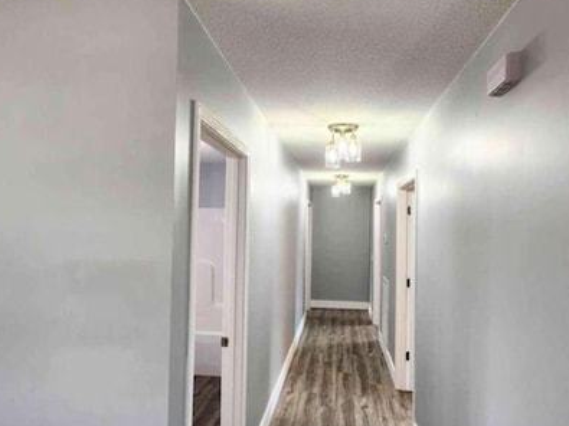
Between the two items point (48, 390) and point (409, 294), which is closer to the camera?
point (48, 390)

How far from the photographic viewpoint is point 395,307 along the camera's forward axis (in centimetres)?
419

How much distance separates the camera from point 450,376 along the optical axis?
6.83 feet

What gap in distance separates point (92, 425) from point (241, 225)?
48.1 inches

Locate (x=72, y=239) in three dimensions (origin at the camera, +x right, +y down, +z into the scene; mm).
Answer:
(-704, 89, 1433)

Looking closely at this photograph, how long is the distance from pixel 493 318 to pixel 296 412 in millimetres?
2327

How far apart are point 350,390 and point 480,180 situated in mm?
2787

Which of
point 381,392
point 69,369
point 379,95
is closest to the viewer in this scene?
point 69,369

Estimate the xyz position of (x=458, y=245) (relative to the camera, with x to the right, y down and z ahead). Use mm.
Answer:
(852, 158, 2006)

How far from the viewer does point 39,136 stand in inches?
57.3

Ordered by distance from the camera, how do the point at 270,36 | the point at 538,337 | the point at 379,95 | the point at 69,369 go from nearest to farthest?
the point at 538,337 → the point at 69,369 → the point at 270,36 → the point at 379,95

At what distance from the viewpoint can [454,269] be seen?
2056 mm

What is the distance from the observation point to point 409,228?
13.2ft

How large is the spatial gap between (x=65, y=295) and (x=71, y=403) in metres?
0.36

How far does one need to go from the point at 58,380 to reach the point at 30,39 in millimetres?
1156

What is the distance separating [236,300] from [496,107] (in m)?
1.58

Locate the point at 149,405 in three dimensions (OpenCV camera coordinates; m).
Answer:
(-0.44, 0.63, 1.38)

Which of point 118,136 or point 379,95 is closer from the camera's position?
point 118,136

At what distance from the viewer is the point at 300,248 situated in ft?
19.0

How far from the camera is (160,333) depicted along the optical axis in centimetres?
139

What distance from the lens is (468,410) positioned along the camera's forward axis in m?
1.79

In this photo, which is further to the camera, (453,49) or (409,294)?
(409,294)

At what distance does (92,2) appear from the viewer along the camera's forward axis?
1458 millimetres
